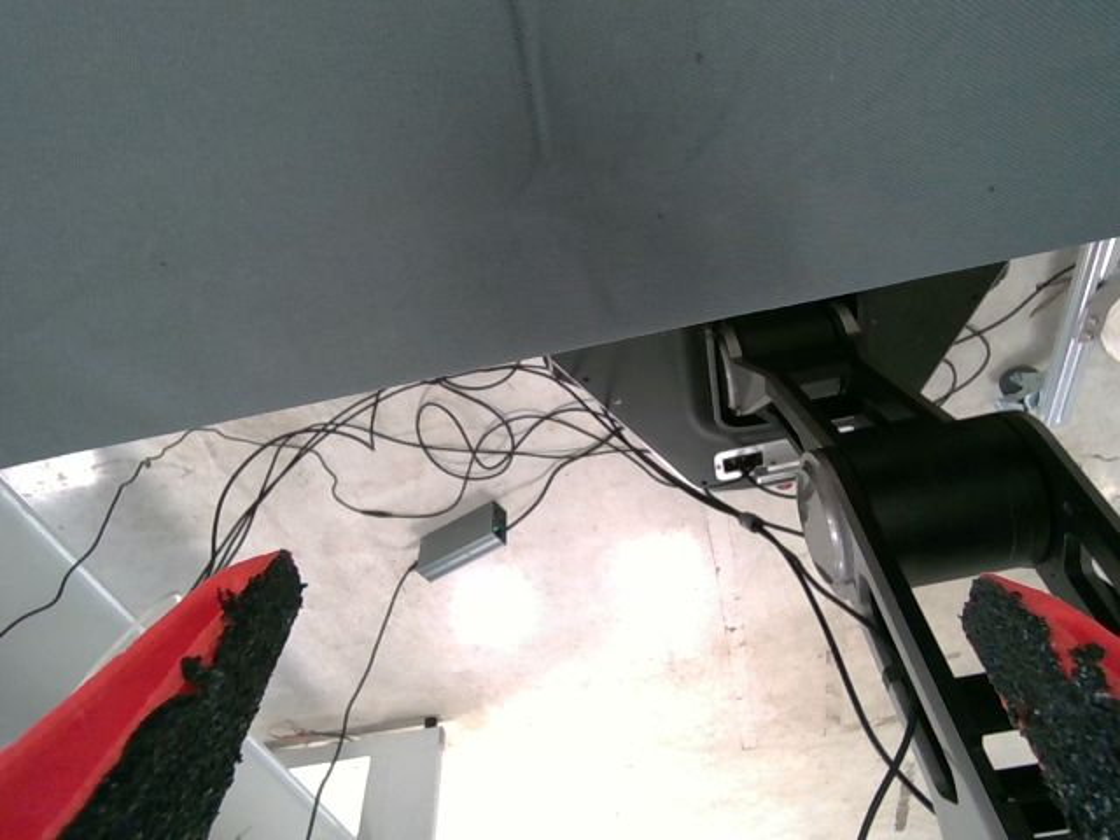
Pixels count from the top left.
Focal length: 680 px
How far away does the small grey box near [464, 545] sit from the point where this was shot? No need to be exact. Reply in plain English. Along the camera's viewing axis, the small grey box near [464, 545] is 130 cm out.
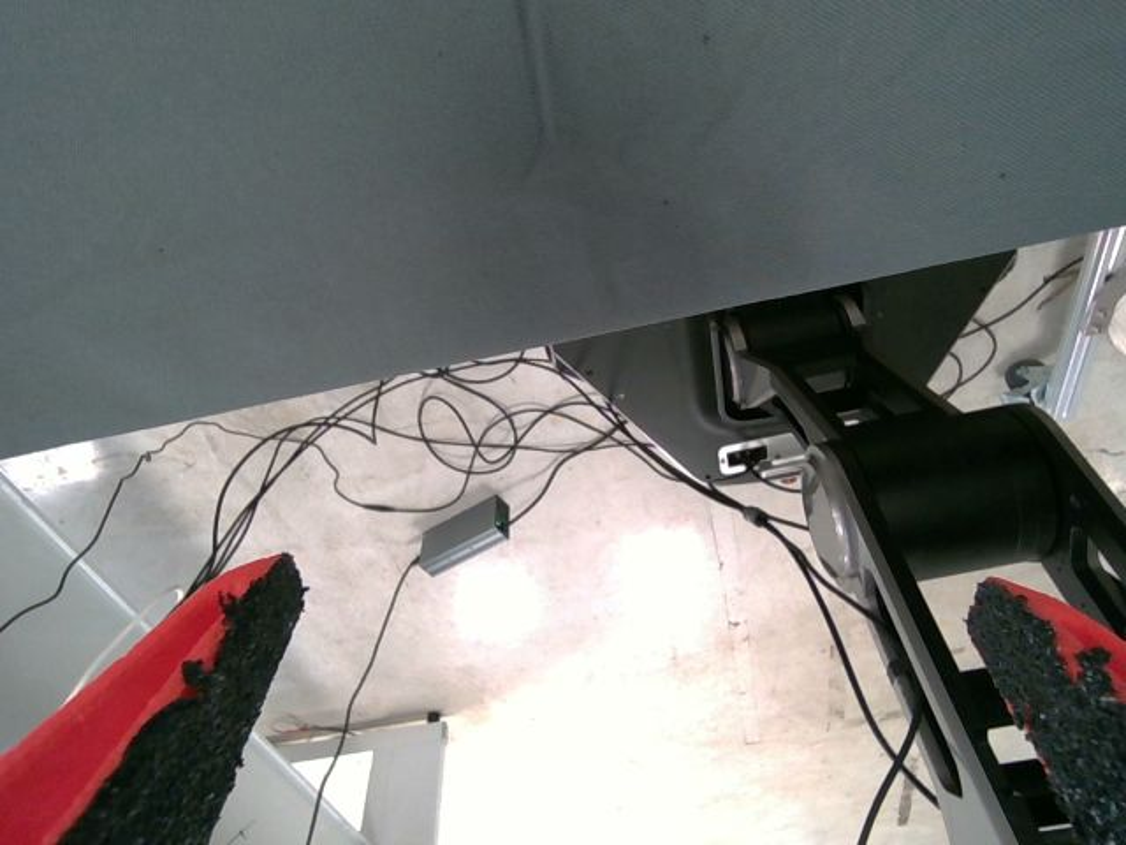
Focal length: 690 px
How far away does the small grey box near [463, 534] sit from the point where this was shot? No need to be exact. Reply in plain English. Along the camera's viewing axis, the small grey box near [463, 534] is 132 cm out.
